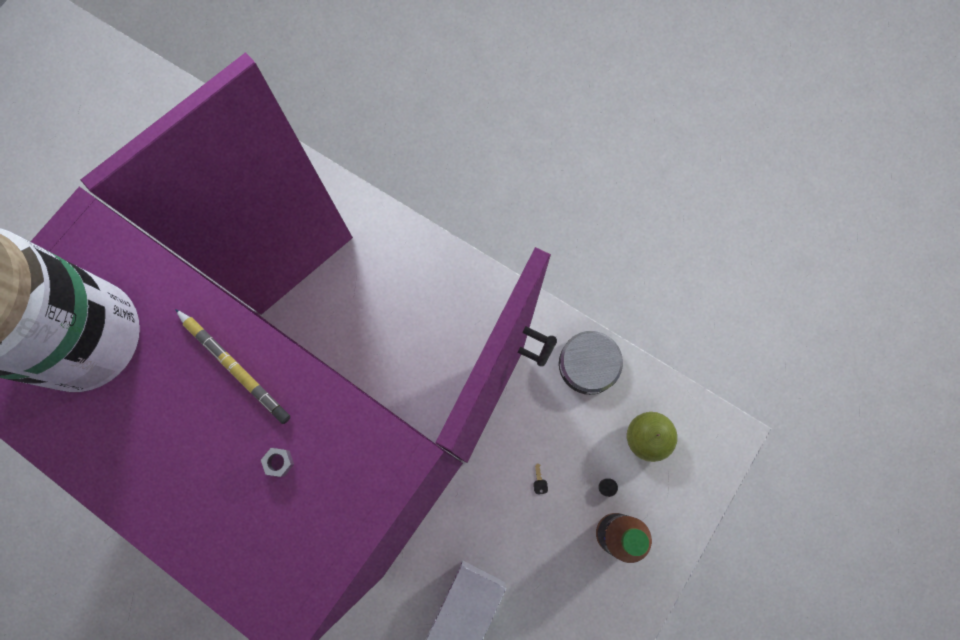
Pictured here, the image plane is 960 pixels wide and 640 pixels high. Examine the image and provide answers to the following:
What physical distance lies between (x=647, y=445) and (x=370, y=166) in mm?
1382

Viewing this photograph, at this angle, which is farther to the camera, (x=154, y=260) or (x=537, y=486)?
(x=537, y=486)

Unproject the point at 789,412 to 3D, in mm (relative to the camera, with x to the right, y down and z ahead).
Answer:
(819, 245, 1880)

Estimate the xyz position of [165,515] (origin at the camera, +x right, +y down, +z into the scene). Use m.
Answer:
(-0.230, 0.143, 0.519)

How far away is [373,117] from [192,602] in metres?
1.494

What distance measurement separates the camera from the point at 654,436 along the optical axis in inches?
36.02

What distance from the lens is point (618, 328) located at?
6.340 ft

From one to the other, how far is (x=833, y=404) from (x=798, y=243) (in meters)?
0.451

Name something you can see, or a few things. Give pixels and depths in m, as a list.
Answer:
- bottle (624, 537): 0.822 m
- key (540, 482): 0.960 m

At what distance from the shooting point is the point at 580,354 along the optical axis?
965 millimetres

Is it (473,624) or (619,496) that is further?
(619,496)

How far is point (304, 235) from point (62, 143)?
1.526 ft

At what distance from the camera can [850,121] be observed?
2059 millimetres

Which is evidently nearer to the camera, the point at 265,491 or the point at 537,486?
the point at 265,491

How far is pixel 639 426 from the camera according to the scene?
926mm

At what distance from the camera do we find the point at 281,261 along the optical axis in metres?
0.928

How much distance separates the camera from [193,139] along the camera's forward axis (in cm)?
61.7

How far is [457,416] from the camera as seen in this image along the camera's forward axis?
1.748 ft
